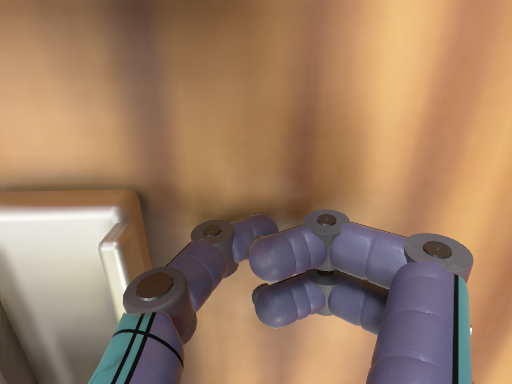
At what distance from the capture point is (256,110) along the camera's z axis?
80mm

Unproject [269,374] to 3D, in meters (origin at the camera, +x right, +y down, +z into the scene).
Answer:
(0.006, 0.076, 0.124)

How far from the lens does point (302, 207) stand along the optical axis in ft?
0.304

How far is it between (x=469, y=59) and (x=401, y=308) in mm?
69

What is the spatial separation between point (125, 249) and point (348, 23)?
0.077 m

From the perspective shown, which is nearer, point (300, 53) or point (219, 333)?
point (300, 53)

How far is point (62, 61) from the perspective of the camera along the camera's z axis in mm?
74

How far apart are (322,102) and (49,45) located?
0.230ft

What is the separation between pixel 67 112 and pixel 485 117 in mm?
115

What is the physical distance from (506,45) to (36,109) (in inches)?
4.85

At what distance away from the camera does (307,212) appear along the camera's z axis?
93 millimetres

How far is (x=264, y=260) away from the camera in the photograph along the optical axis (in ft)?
0.204

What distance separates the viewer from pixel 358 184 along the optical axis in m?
0.090

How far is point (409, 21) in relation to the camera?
73 millimetres

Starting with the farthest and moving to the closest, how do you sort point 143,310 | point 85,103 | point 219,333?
point 219,333
point 85,103
point 143,310

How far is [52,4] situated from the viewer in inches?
2.73

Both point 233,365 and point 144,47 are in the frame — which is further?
point 233,365

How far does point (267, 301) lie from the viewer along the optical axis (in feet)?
0.230

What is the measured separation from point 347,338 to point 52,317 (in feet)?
0.338

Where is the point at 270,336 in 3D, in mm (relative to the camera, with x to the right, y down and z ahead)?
(6, 56, 115)

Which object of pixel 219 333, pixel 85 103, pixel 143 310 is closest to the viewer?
pixel 143 310

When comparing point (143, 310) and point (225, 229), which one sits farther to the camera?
point (225, 229)

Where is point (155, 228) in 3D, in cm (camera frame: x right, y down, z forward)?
(-3.2, 1.2, 9.4)
